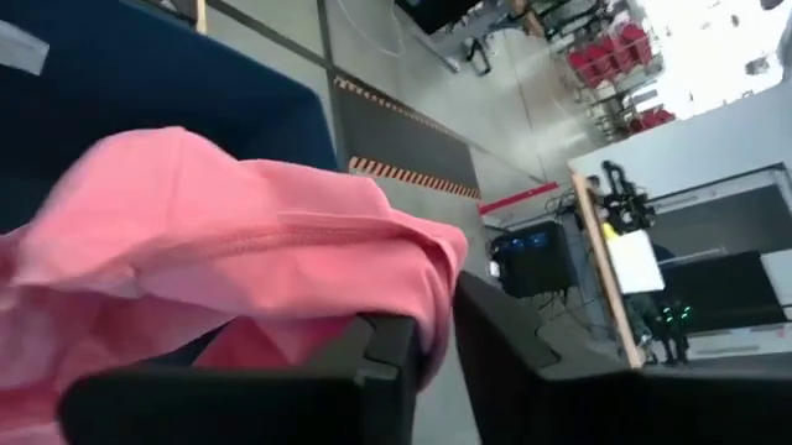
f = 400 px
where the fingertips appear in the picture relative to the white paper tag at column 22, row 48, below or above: below
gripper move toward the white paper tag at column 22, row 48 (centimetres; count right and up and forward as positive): -26.2, 7.2, 19.4
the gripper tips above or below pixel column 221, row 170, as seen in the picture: below
